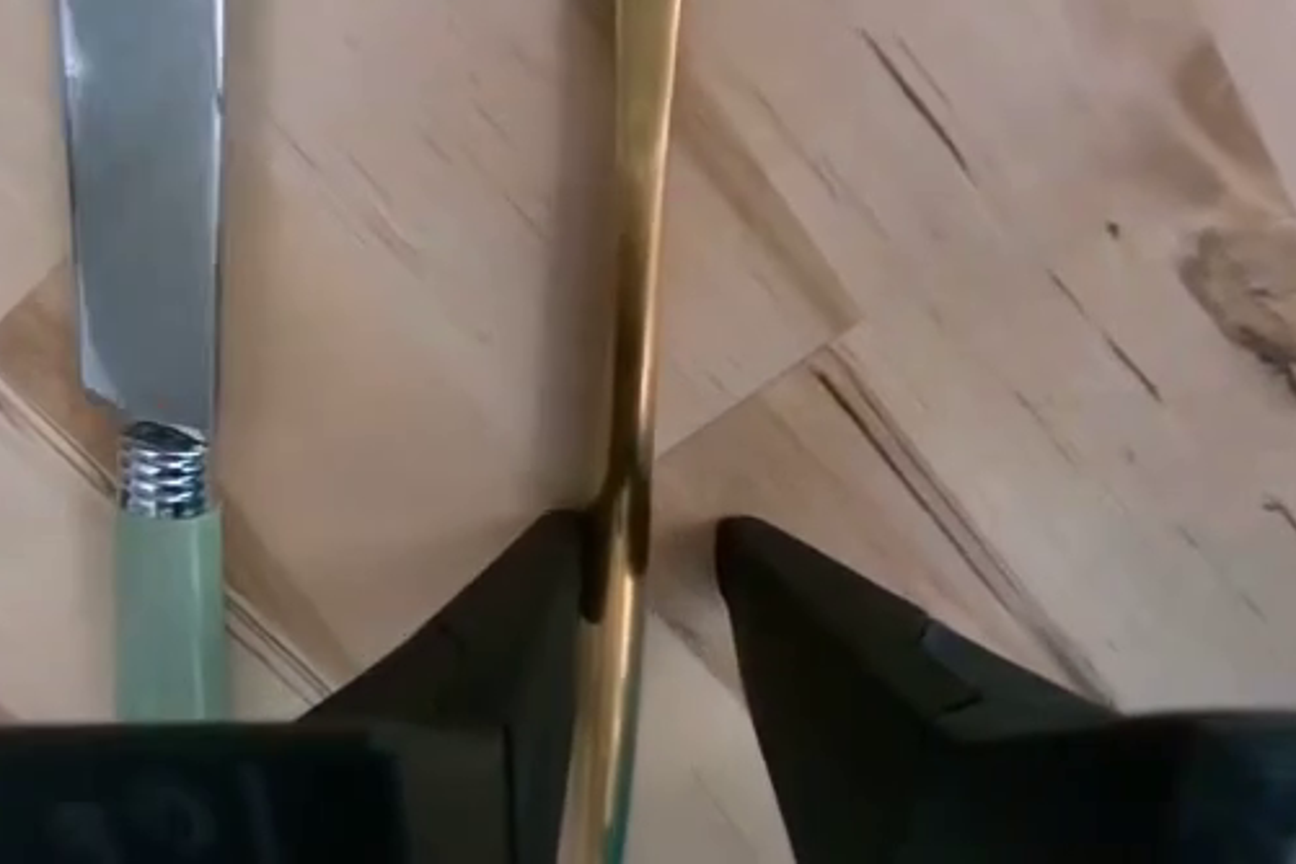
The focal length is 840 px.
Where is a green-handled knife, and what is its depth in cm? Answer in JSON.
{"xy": [143, 14], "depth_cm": 7.6}
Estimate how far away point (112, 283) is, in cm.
8.5
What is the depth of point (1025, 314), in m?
0.087
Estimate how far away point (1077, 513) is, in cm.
9.6
